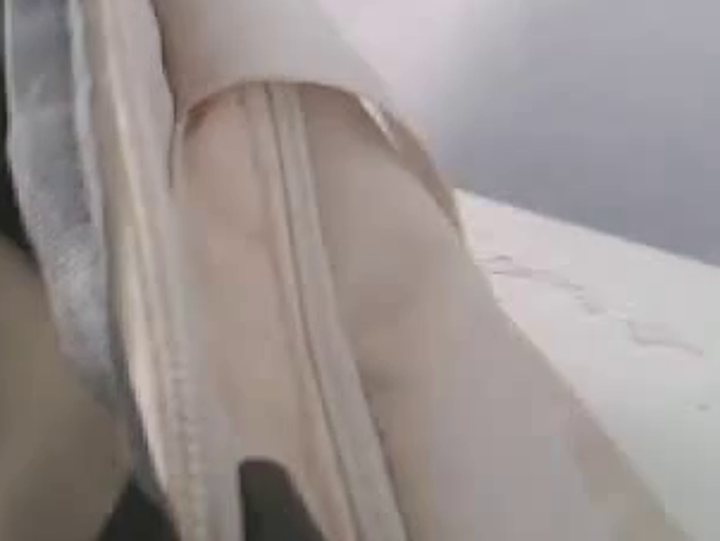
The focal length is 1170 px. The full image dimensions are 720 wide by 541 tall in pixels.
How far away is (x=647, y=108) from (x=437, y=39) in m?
0.075

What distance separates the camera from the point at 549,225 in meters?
0.390

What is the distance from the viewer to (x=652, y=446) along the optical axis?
1.092 ft

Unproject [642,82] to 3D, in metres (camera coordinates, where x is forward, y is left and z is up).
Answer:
(0.412, -0.094, 0.064)

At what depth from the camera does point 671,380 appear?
0.350m

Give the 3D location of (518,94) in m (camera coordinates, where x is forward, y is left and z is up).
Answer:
(0.430, -0.056, 0.063)

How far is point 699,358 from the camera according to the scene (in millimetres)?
356

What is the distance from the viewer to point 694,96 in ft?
1.345

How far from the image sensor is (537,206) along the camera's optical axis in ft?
1.499

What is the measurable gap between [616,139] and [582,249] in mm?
63

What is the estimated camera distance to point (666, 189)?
0.435m

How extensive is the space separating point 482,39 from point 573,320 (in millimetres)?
114

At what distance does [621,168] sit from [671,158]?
0.056 feet

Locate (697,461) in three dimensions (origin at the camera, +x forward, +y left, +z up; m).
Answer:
(0.332, -0.089, -0.051)

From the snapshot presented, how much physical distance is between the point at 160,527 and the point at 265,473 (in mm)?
16

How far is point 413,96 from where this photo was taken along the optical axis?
44.8 cm

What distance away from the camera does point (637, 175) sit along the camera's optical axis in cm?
43.5
